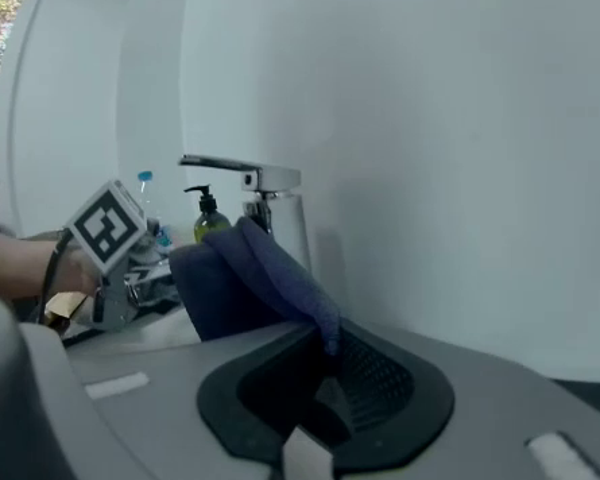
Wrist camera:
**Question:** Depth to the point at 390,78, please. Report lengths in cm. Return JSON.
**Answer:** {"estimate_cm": 12.7}

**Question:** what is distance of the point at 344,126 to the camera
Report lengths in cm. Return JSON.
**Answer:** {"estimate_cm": 17.5}

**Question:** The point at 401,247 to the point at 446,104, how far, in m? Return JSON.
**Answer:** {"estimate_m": 0.126}

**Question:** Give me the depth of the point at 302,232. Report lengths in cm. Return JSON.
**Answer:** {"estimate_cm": 19.1}

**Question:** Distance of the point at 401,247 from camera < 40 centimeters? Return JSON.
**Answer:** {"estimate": true}

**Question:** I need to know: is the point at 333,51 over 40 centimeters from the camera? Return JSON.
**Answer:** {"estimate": false}

